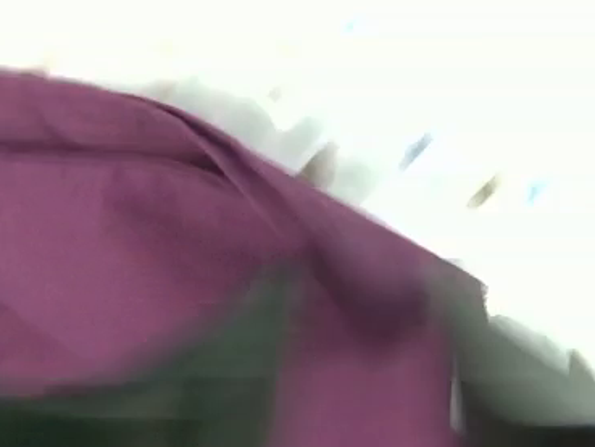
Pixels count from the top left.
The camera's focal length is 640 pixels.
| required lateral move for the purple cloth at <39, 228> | Left. |
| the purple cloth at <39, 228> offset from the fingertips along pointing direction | 4.8 cm. |
